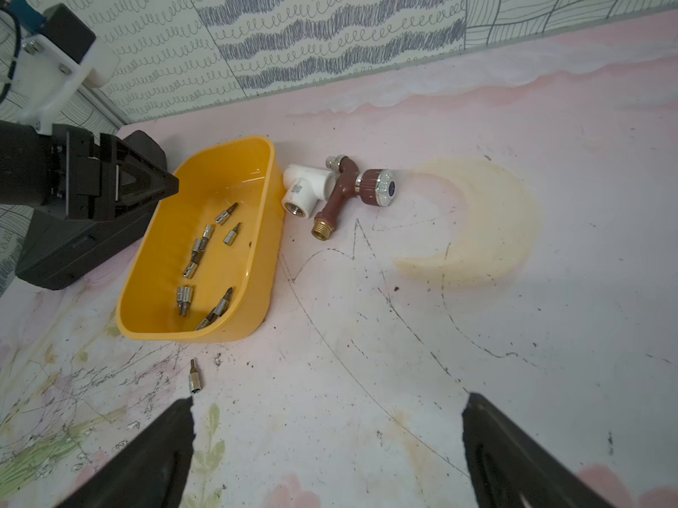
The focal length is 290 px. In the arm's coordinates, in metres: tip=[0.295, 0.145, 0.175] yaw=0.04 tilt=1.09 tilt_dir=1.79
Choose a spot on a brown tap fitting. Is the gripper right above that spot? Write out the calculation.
Brown tap fitting: at (372, 184)
Going straight down, the gripper lands at: (392, 437)
Error right in the picture ≈ 0.011 m, ignoring height (the point only appears left of the landing spot because of the viewpoint)
Error up in the picture ≈ 0.212 m
Picture right, in the arm's axes = (cos(yaw), sin(yaw)) = (cos(0.04), sin(0.04)) = (0.999, 0.040)
Picture up, in the arm's axes = (-sin(yaw), cos(yaw)) = (-0.040, 0.999)
Move = error right × picture right + error up × picture up = 0.011 × (0.999, 0.040) + 0.212 × (-0.040, 0.999) = (0.003, 0.212) m
New position = tip + move = (0.295, 0.145) + (0.003, 0.212) = (0.298, 0.357) m
Length of the move = √(0.003² + 0.212²) = 0.212 m
Lined up (within 0.02 m)? 0.212 ≥ 0.02, so no
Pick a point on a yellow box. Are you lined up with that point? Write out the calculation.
Yellow box: at (231, 173)
Going straight down, the gripper lands at: (392, 437)
Error right in the picture ≈ -0.191 m
Error up in the picture ≈ 0.307 m
Picture right, in the arm's axes = (cos(yaw), sin(yaw)) = (cos(0.04), sin(0.04)) = (0.999, 0.040)
Picture up, in the arm's axes = (-sin(yaw), cos(yaw)) = (-0.040, 0.999)
Move = error right × picture right + error up × picture up = -0.191 × (0.999, 0.040) + 0.307 × (-0.040, 0.999) = (-0.203, 0.299) m
New position = tip + move = (0.295, 0.145) + (-0.203, 0.299) = (0.092, 0.444) m
Length of the move = √((-0.203)² + 0.299²) = 0.361 m
Lined up (within 0.02 m)? 0.361 ≥ 0.02, so no
